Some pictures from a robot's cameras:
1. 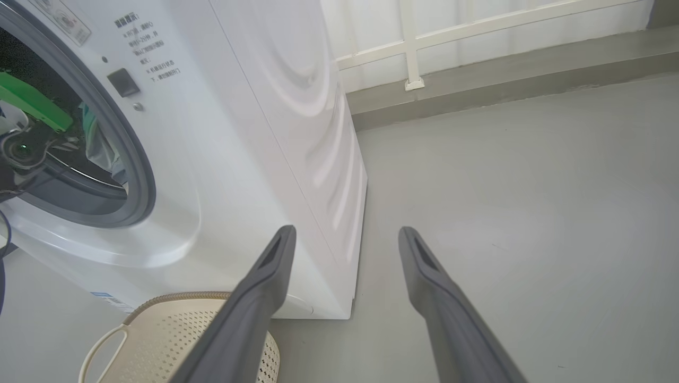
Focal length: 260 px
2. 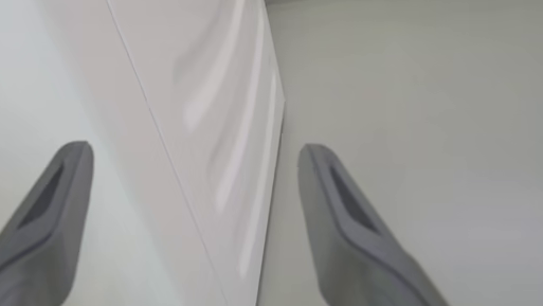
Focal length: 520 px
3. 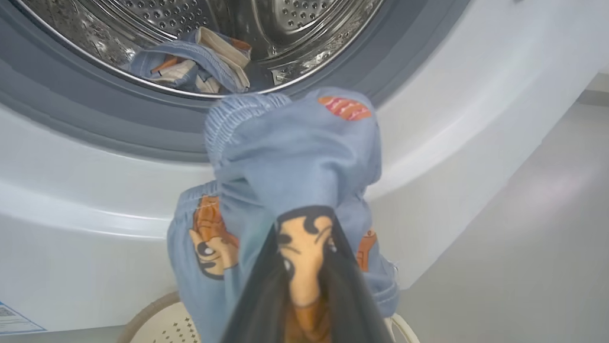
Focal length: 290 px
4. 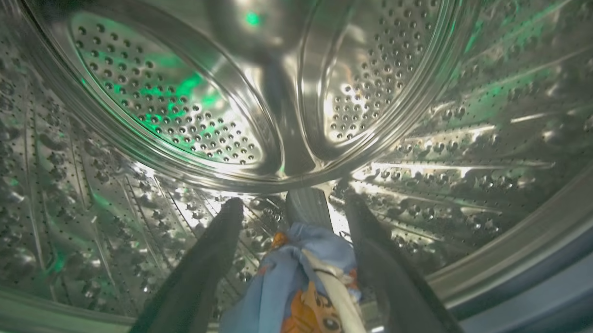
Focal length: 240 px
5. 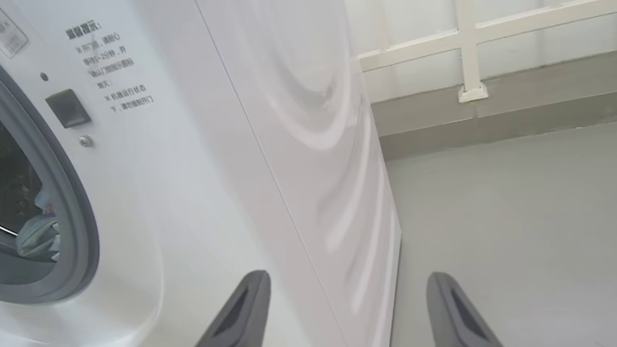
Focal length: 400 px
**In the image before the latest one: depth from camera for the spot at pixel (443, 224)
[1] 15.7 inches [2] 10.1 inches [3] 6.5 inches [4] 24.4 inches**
2

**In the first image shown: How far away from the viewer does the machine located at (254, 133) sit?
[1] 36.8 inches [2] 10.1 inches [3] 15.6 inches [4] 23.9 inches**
2

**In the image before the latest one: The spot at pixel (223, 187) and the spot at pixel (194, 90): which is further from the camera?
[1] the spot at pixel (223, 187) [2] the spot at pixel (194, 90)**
1

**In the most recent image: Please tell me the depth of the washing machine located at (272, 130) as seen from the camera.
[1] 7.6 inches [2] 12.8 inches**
2

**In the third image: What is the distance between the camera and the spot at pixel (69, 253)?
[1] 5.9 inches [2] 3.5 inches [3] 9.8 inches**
3

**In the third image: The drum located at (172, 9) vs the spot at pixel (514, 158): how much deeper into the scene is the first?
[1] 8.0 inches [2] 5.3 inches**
1

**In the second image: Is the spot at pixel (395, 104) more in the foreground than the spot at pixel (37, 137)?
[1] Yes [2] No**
2

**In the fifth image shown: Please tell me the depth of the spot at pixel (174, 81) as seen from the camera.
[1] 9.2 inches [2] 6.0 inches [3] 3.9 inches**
1

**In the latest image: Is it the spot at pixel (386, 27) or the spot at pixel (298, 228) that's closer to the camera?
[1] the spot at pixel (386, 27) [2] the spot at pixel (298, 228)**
2

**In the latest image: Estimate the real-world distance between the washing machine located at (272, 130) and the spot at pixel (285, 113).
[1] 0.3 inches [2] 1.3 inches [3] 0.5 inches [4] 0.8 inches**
2

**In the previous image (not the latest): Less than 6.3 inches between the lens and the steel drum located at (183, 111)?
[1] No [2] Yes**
1

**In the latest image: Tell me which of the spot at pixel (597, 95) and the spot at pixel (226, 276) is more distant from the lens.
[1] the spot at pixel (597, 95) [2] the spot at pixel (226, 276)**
1

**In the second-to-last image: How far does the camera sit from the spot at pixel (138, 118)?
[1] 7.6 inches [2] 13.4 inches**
2

